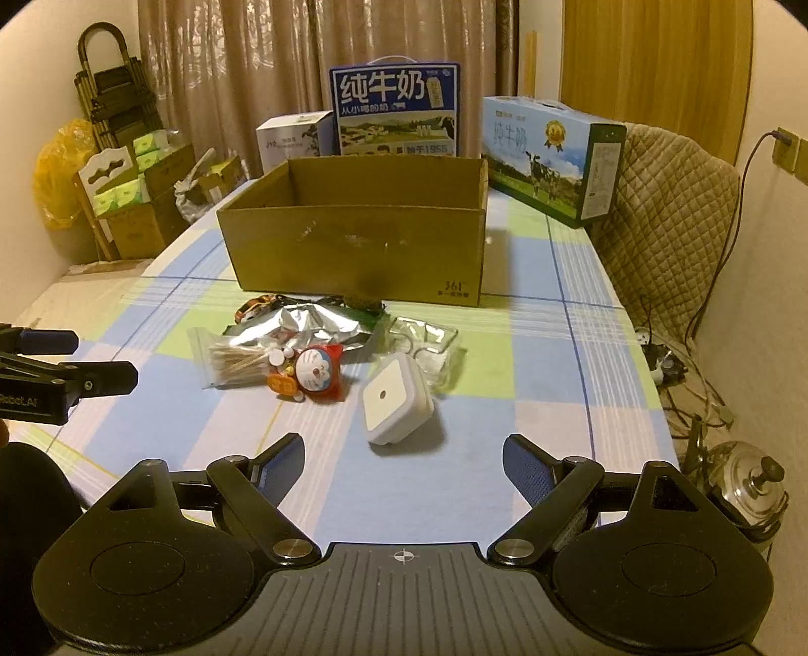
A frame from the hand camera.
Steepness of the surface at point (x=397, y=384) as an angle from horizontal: 42 deg
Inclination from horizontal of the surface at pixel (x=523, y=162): 89 deg
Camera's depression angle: 41 deg
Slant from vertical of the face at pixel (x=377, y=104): 1 deg
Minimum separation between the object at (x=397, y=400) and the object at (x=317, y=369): 3.3 cm
